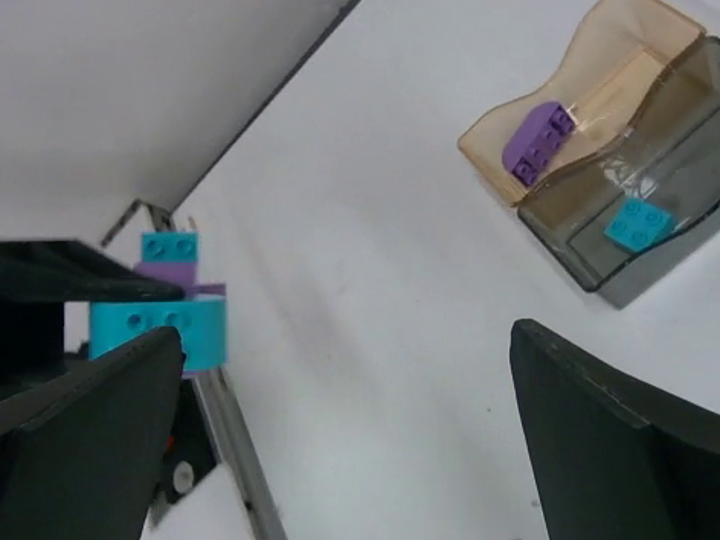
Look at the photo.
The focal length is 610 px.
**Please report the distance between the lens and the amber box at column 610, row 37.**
17.1in

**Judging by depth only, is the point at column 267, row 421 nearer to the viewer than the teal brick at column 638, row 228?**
no

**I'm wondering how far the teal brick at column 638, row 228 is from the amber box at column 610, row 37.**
5.9in

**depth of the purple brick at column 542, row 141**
17.7in

